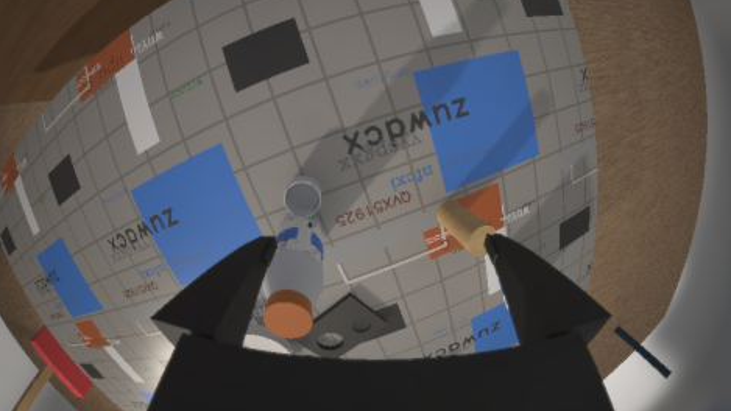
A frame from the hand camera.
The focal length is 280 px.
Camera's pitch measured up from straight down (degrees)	20
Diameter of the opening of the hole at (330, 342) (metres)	0.034
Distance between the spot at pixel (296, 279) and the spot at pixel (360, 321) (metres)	0.178
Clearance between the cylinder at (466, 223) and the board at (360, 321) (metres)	0.127
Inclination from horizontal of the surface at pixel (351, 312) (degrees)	2
